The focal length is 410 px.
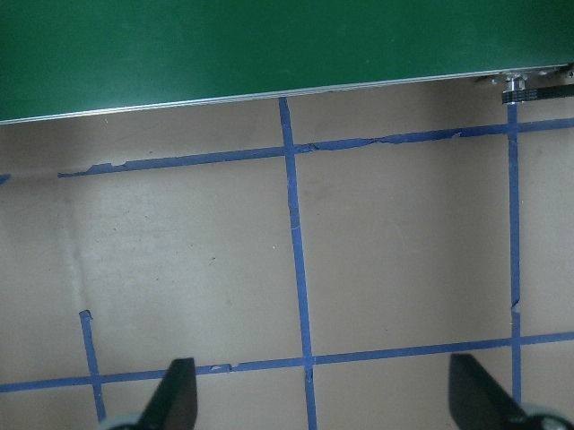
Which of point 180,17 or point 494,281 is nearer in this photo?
point 180,17

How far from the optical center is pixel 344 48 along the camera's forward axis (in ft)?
1.184

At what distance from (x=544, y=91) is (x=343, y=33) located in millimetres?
200

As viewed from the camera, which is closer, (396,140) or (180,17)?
(180,17)

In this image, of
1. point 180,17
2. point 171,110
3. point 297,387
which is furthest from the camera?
point 297,387

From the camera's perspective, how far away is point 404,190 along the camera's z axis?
44.9 centimetres

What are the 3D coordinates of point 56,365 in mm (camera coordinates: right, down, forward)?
(-270, 175, 476)

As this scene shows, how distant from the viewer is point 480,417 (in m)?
0.121

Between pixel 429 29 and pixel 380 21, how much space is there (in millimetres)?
43

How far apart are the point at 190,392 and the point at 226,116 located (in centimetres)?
34.3

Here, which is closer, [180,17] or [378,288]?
[180,17]

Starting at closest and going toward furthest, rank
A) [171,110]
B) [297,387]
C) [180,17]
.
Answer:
[180,17] < [171,110] < [297,387]

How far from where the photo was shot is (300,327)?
0.470 metres

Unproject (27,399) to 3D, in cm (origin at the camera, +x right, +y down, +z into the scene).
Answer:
(-30.8, 21.7, 48.1)

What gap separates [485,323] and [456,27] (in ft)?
1.043

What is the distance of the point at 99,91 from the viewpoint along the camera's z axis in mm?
364

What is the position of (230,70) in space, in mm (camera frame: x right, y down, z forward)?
(-53, -126, 362)

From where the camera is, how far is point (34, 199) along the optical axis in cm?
44.8

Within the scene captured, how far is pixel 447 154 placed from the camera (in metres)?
0.444

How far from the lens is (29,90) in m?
0.365

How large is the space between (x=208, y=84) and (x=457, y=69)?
21.9 cm

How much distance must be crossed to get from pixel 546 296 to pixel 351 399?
252mm

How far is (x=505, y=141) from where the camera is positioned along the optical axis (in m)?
0.443
